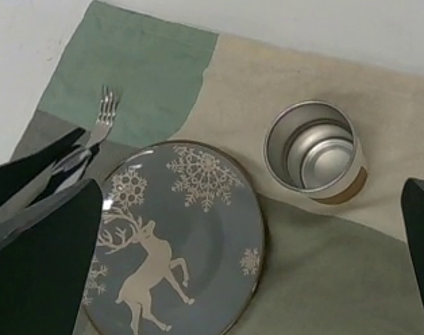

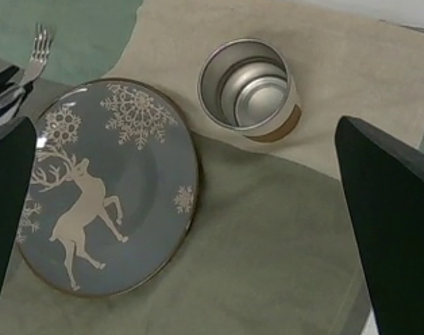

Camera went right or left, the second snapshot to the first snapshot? left
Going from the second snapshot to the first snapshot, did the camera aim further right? no
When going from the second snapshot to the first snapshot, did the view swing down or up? up
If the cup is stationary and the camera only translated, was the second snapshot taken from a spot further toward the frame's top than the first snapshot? no
